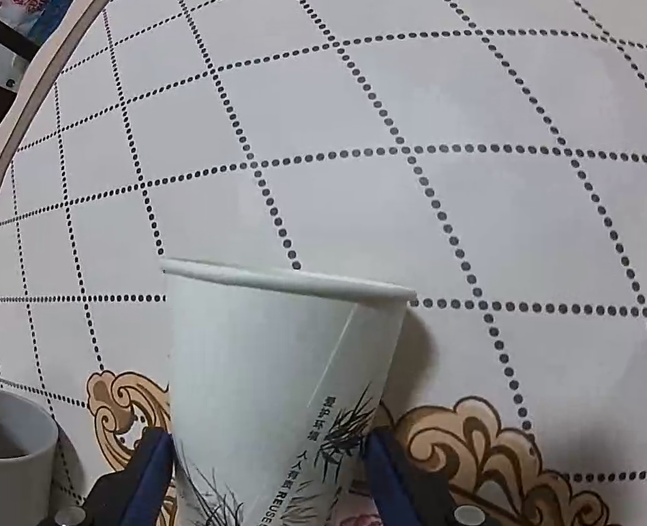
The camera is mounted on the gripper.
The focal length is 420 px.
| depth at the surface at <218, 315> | 93 millimeters |
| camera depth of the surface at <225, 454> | 98 millimeters |
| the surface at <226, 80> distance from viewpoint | 204 millimeters |
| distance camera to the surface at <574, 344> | 135 millimeters |
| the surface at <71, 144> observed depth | 240 millimeters |
